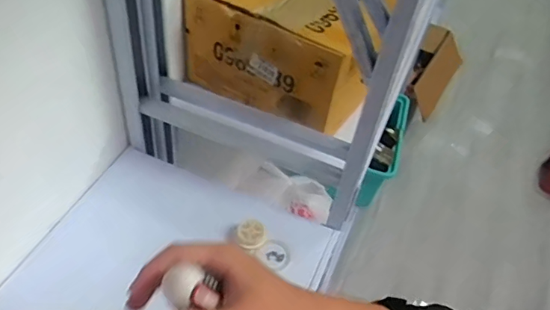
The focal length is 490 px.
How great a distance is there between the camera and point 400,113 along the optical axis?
2127 millimetres

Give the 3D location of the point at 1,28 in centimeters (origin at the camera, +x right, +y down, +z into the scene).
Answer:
(-39.2, -18.2, 69.6)

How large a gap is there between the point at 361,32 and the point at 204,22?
417mm

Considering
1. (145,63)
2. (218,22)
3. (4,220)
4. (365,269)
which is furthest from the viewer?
(365,269)

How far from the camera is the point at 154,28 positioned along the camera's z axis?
789mm

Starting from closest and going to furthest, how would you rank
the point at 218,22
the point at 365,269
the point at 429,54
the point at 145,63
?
the point at 145,63, the point at 218,22, the point at 365,269, the point at 429,54

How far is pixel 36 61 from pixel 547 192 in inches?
93.08

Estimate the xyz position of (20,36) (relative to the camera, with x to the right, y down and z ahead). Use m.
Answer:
(-0.371, -0.172, 0.707)

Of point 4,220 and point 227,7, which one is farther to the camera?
point 227,7

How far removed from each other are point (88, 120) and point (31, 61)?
0.119 meters

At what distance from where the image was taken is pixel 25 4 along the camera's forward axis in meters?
0.687

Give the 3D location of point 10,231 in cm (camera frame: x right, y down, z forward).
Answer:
(-41.0, 11.8, 74.3)

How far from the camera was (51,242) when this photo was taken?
0.767m

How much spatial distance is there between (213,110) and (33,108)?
0.293 meters

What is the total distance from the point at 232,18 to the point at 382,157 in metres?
1.094

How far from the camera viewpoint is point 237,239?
2.522 ft

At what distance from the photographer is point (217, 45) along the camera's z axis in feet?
3.091

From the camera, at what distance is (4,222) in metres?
0.739

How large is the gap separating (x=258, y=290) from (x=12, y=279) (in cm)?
54.3

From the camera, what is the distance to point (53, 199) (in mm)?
771

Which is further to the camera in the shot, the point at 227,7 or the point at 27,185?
the point at 227,7

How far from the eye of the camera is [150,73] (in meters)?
0.835
